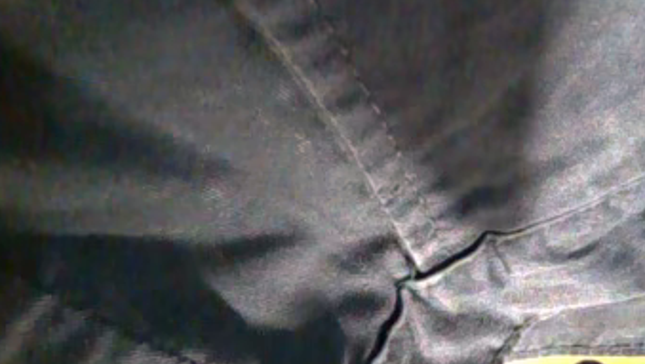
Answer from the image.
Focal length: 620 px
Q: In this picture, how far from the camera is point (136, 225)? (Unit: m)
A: 0.086
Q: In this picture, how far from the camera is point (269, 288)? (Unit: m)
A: 0.101
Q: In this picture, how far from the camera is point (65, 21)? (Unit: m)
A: 0.072
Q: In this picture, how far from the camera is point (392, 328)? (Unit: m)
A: 0.118
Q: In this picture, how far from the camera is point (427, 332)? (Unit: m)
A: 0.124
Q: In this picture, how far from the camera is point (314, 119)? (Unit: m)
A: 0.092
